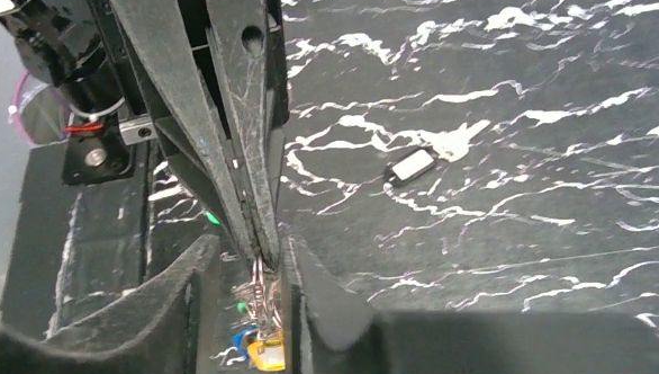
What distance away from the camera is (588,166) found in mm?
402

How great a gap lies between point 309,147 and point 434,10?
208 millimetres

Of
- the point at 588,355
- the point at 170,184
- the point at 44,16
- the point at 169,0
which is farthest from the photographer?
the point at 170,184

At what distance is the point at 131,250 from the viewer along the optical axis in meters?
0.392

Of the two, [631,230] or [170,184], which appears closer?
[631,230]

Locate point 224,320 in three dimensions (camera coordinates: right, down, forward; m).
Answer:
(-0.079, 0.099, 0.355)

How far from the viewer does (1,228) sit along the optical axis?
1.353ft

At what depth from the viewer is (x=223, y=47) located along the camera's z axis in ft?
0.527

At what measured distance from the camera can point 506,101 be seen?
443 mm

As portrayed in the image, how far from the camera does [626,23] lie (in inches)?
18.93

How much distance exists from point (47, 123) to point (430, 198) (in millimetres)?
389

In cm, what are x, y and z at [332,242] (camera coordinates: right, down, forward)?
(0.1, 4.3, 38.3)

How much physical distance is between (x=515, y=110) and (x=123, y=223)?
0.352 metres

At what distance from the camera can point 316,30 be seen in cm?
51.5

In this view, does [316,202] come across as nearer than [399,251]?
No

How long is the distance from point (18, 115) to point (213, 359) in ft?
1.160

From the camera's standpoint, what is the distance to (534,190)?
1.294 ft

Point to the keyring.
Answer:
(264,283)
